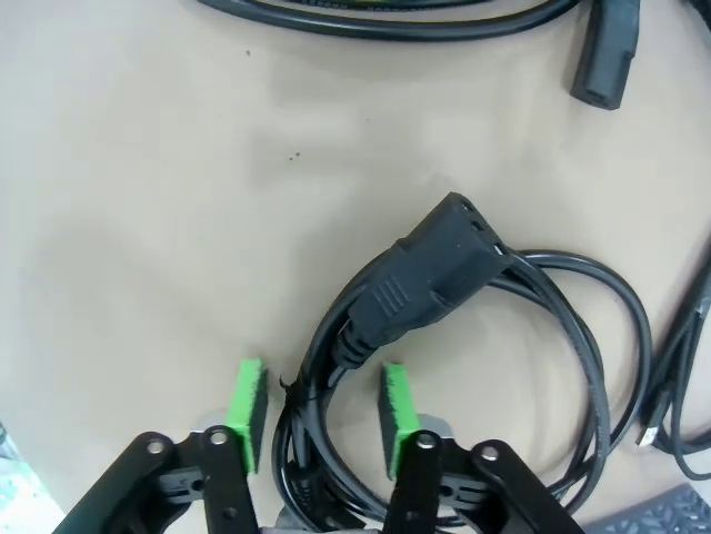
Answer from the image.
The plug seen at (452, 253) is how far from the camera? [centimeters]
It's about 9.5 cm away.
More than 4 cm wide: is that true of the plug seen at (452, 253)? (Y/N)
N.
